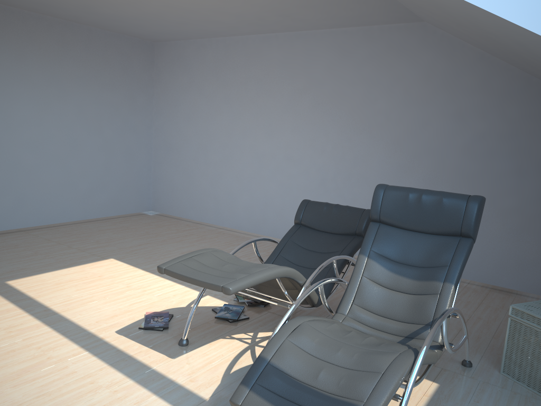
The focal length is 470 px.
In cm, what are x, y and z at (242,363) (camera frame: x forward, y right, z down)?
(322, -19, 110)

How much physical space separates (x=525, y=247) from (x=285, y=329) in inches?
143

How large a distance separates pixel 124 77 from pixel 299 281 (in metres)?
5.62

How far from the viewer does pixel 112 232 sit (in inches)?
266

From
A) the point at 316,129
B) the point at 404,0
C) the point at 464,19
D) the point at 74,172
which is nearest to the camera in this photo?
the point at 464,19

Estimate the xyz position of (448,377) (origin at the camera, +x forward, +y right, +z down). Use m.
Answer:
(3.21, 1.22, 1.19)

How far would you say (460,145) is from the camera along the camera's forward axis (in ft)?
17.4

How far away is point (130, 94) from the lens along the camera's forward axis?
7668mm

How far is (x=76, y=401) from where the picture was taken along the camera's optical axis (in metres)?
2.66

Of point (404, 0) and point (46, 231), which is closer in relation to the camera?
point (404, 0)

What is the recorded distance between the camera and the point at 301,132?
6469 millimetres

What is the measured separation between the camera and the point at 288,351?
7.80 feet

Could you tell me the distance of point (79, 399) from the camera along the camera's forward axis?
8.79 feet

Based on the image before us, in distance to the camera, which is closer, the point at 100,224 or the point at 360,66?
the point at 360,66

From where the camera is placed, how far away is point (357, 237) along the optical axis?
4.08 meters

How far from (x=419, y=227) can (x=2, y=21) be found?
5.72m

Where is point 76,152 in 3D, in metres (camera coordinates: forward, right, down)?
(7.01, -2.90, -0.75)

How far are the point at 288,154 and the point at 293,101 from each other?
726 millimetres

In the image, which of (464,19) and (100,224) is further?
(100,224)

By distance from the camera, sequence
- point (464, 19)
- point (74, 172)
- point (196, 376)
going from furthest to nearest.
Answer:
1. point (74, 172)
2. point (464, 19)
3. point (196, 376)

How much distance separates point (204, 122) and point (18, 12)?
2871 millimetres

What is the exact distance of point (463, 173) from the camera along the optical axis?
5.31 metres

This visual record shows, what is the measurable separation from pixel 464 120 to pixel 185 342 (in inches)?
152
